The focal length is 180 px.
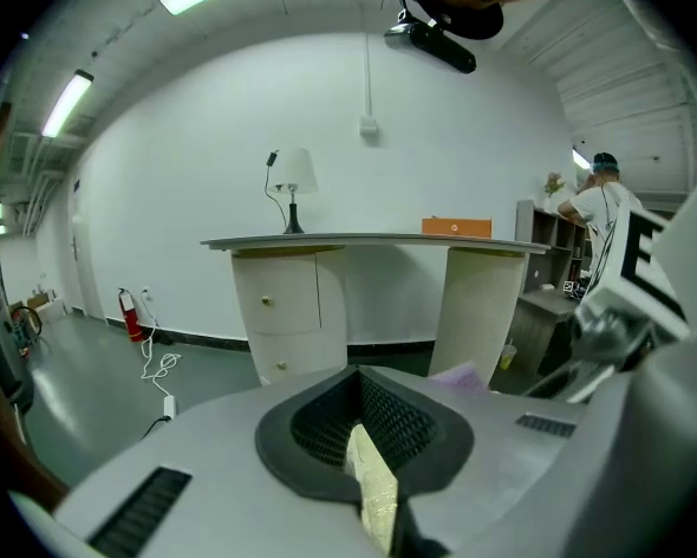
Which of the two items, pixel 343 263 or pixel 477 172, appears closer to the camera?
pixel 343 263

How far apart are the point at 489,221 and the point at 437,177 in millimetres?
511

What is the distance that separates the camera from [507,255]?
42.5 centimetres

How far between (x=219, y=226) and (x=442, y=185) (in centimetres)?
129.5

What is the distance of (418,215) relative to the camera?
2.947 feet

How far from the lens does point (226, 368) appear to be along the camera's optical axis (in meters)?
0.933

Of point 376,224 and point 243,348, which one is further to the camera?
point 243,348

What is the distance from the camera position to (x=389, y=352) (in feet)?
3.549

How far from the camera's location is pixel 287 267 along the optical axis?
446 mm

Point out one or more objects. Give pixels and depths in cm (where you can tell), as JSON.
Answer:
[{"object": "lamp", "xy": [292, 180], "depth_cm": 64.2}, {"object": "seat", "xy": [373, 504]}, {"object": "white desk", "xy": [324, 293], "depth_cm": 51.8}]

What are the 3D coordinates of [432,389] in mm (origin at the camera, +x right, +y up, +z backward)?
(36, -48, -66)

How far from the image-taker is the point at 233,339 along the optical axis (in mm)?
1086

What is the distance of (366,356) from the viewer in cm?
108.5

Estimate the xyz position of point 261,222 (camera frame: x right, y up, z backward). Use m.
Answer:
(-0.476, 0.308, -0.907)

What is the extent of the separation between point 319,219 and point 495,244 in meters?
0.784

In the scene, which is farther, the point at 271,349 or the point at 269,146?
the point at 269,146

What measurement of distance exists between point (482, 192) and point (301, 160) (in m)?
1.009

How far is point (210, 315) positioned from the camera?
3.452 feet
